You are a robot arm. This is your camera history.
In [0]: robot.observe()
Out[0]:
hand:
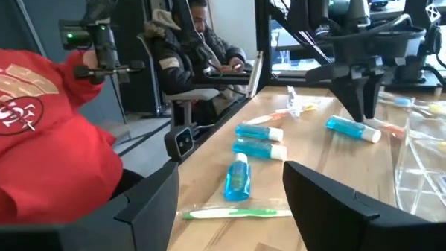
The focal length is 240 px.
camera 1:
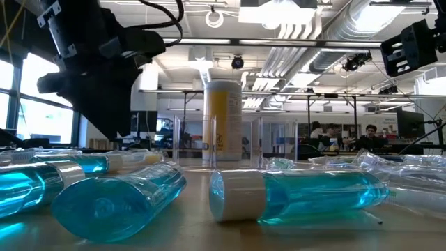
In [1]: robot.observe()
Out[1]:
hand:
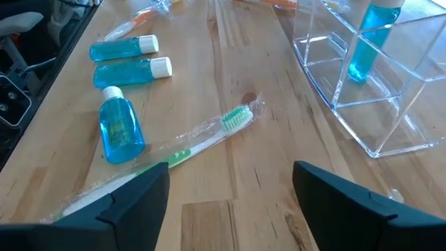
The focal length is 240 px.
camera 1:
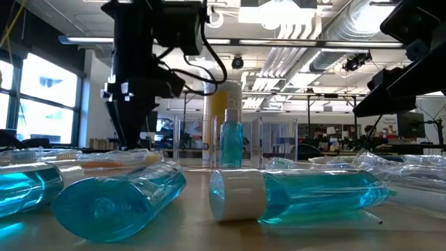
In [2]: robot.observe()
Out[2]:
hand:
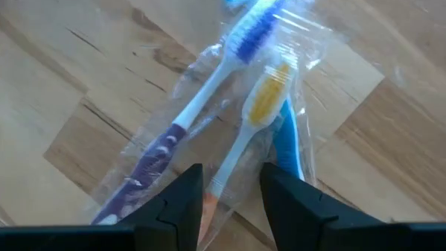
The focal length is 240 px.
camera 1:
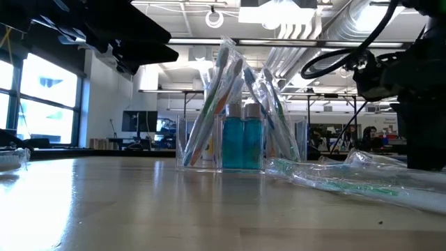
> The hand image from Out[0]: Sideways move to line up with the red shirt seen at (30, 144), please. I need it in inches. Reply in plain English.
12.4 inches to the left.
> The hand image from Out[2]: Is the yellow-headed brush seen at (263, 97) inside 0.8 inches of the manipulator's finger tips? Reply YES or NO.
NO.
